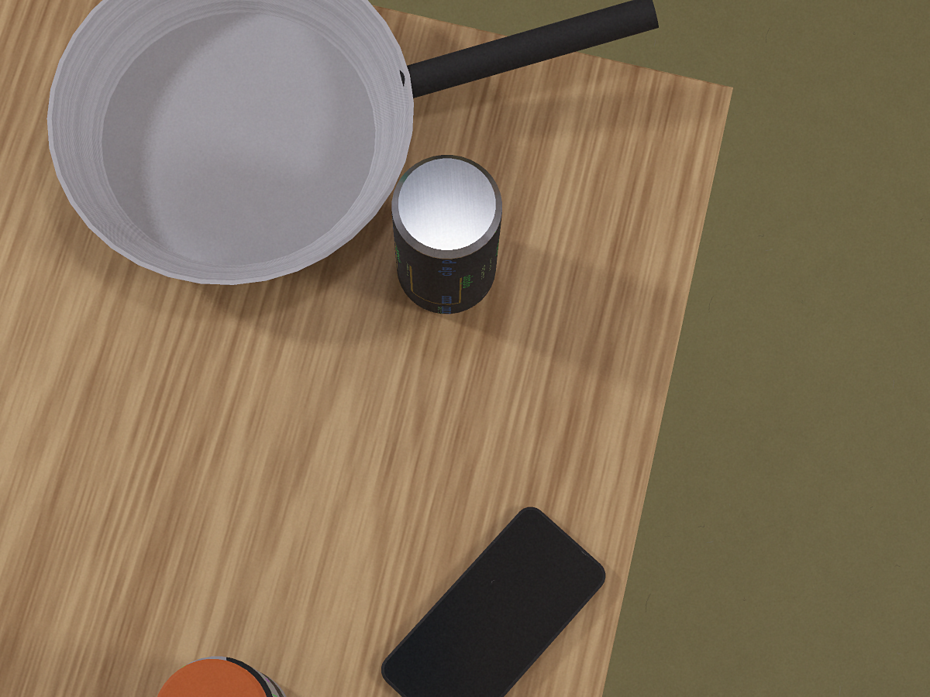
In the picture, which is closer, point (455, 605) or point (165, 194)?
point (455, 605)

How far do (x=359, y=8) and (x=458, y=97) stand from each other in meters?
0.091

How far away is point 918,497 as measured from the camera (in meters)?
1.957

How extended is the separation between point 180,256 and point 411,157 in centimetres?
17.0

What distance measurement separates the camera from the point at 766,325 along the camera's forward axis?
2015 mm

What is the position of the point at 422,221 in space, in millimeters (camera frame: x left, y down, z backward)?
(25, -75, -912)

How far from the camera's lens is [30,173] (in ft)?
3.434

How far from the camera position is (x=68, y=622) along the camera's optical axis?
967 millimetres

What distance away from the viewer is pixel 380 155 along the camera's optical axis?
3.405 feet

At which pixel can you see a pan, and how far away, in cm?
(256, 123), 105.5 cm

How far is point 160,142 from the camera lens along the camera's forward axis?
105.0 cm

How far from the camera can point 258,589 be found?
0.974 m

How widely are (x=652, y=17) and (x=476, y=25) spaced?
114.8cm

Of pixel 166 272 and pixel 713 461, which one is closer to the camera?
pixel 166 272

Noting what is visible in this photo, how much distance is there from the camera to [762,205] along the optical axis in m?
2.060

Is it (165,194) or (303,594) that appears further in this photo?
(165,194)

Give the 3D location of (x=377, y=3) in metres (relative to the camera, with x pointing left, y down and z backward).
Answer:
(0.120, -0.477, -2.131)
